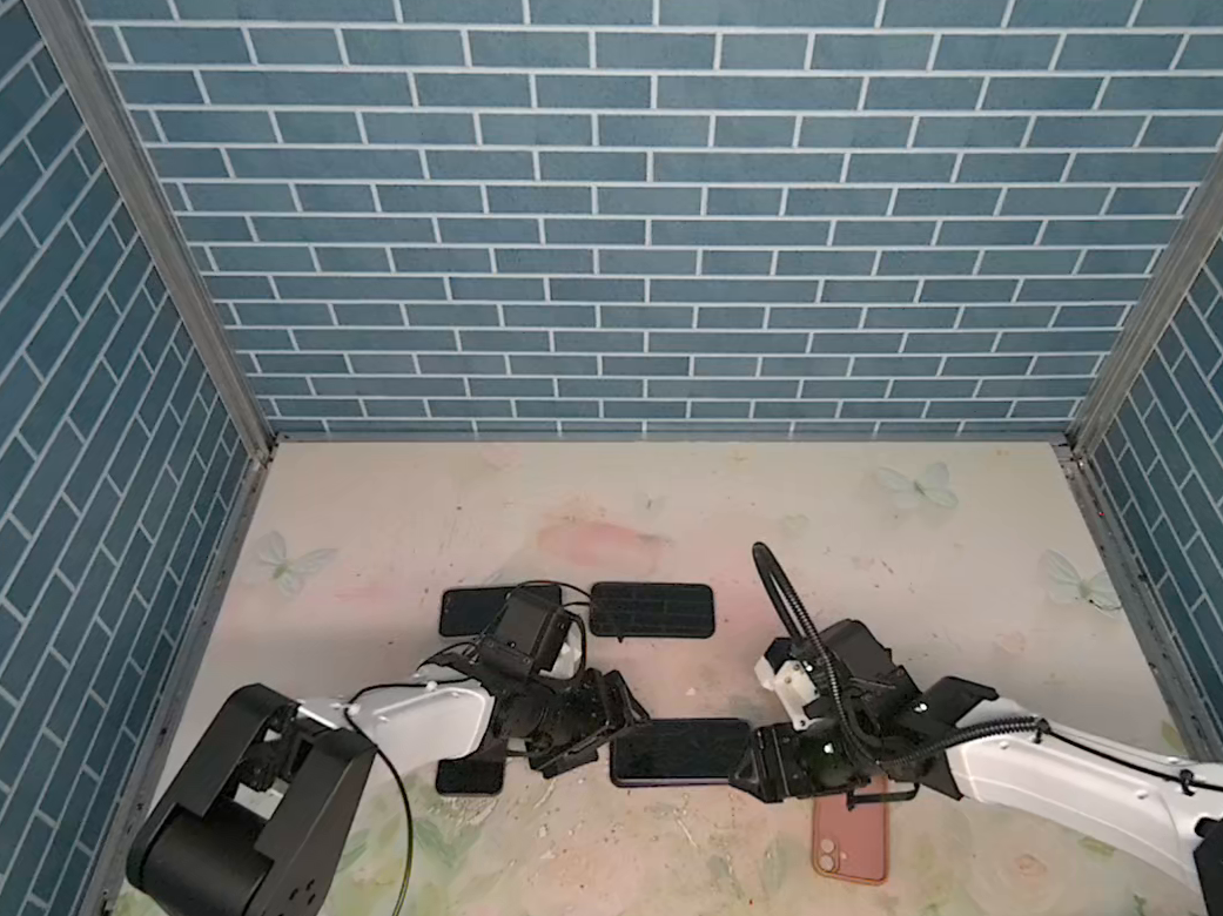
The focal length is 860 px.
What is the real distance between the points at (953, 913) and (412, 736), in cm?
57.2
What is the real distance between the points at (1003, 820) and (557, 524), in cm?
62.4
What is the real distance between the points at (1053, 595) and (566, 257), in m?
0.73
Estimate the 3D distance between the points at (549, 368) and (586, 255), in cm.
18.1
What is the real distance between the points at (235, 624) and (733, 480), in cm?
66.5
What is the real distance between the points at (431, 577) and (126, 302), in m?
0.46
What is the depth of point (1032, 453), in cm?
123.4
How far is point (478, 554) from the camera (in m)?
1.11
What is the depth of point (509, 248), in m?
1.04
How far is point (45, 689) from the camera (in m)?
0.82
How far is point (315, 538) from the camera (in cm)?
112.3
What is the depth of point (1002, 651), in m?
1.02
